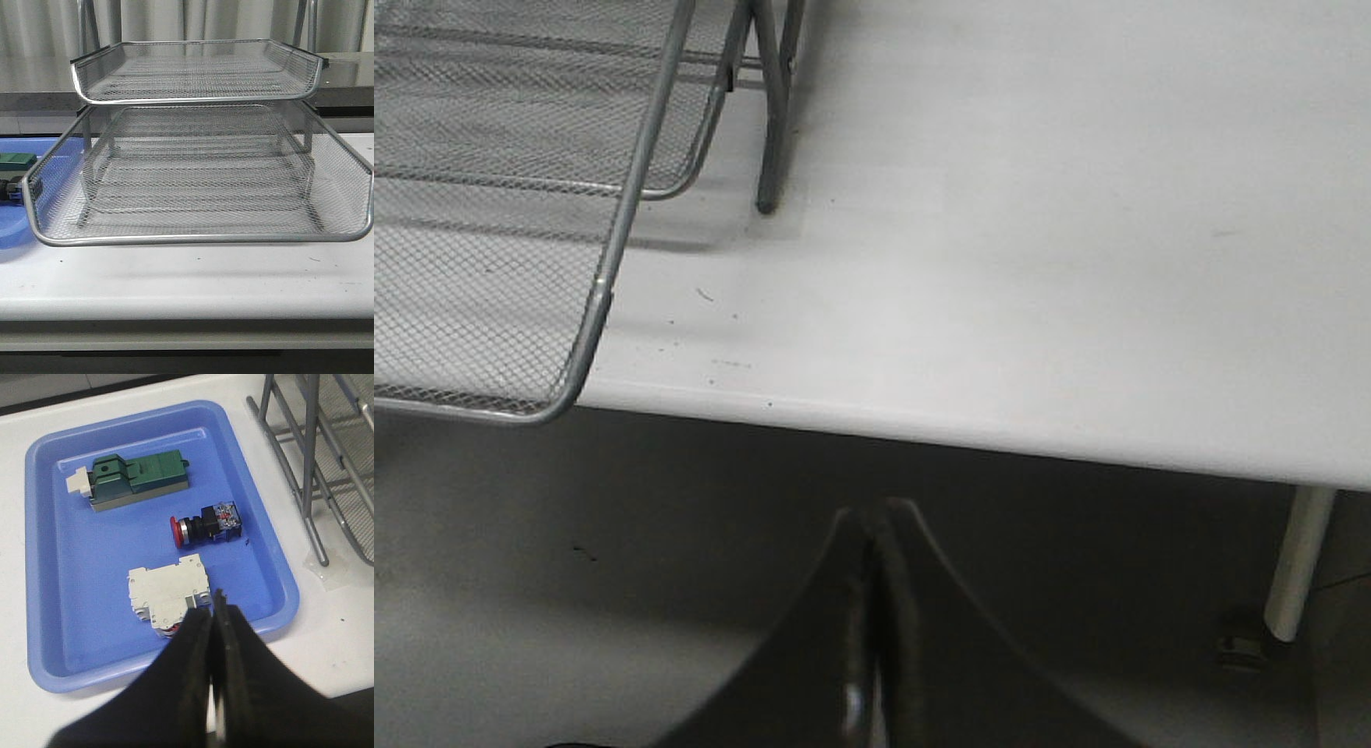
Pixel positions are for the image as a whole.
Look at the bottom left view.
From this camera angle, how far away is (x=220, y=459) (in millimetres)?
492

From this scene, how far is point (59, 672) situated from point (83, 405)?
15.72 inches

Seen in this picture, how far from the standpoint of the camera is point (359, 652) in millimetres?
356

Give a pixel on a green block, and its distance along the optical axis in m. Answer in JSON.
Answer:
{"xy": [137, 478], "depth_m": 0.449}

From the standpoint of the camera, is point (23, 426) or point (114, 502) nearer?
point (114, 502)

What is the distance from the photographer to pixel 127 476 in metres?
0.448

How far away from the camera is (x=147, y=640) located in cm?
39.2

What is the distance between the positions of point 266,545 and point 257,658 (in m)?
0.323

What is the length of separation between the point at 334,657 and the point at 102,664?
223 millimetres

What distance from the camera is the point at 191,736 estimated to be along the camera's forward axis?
67 mm

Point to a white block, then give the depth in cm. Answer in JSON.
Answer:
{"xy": [169, 596], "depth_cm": 37.5}

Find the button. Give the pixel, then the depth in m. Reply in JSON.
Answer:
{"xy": [204, 523], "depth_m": 0.409}

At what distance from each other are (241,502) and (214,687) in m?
0.351

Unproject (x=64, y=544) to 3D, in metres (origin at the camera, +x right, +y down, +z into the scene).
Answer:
(-0.144, -0.020, 0.462)

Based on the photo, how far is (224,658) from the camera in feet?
0.293

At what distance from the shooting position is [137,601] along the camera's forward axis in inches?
14.81

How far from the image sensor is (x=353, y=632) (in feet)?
1.202

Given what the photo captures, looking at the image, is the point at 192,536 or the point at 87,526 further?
the point at 87,526

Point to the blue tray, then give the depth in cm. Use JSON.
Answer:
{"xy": [63, 648], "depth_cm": 39.8}

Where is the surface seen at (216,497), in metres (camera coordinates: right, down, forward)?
(0.036, -0.077, 0.461)
